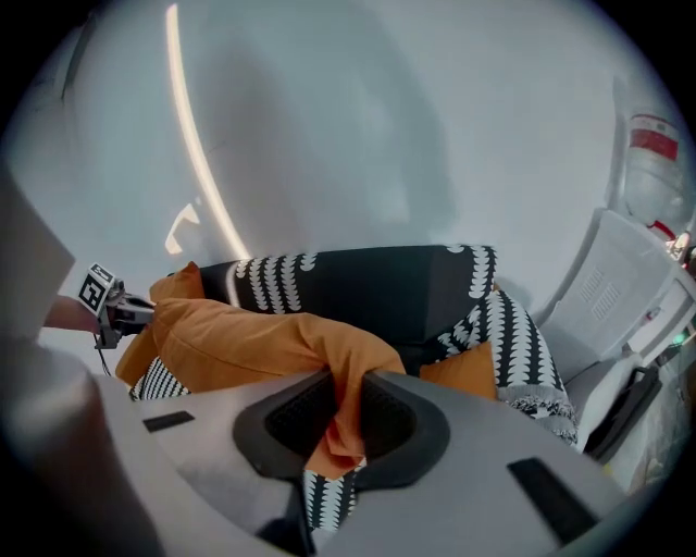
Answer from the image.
the orange cushion seen at (x=474, y=372) depth from viewpoint (inches): 12
depth reading for the spot at pixel (x=303, y=277) (inches): 19
